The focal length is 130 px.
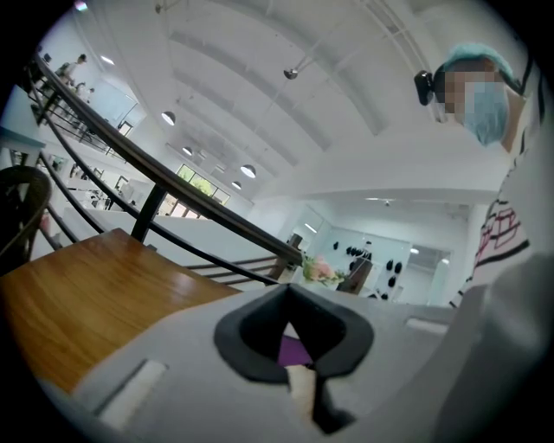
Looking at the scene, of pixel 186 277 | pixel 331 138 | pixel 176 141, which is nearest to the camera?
pixel 186 277

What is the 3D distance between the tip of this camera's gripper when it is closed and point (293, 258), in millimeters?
736

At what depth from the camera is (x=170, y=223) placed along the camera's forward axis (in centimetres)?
152.8

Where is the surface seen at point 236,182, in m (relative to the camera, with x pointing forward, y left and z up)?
(5.582, 2.064, 1.761)

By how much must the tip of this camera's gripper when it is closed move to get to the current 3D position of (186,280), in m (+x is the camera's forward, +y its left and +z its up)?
(0.338, 0.409, -0.193)

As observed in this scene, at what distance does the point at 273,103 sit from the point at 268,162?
2352 mm

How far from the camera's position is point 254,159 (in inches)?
202.96

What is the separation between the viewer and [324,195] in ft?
8.685

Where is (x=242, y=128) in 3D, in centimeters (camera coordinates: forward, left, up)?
(397.2, 141.5, 333.6)

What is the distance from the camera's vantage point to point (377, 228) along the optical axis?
3.559 metres

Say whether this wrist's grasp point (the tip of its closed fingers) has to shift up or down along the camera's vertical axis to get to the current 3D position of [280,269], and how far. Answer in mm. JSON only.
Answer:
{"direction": "down", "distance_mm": 905}

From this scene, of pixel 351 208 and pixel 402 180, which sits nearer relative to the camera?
pixel 402 180

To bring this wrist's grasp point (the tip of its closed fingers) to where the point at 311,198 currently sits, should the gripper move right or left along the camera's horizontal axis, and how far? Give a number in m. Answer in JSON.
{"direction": "right", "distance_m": 0.693}

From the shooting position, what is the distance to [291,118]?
3119 mm

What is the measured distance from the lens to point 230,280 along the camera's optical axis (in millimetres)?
1891

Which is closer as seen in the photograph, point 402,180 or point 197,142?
point 402,180

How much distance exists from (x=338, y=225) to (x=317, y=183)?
2.418 m

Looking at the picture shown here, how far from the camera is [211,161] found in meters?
5.008

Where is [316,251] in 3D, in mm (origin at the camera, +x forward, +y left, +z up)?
(4701, -1252, -1093)

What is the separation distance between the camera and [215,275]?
1.762m

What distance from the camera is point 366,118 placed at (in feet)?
6.806

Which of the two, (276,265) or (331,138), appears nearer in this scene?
(276,265)

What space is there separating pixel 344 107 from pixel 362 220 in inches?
134.24

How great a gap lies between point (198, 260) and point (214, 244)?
33.2cm

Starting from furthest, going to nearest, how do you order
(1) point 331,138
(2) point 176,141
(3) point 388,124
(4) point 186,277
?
(2) point 176,141
(1) point 331,138
(3) point 388,124
(4) point 186,277

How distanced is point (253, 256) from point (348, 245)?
337.7cm

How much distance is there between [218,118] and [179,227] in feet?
14.782
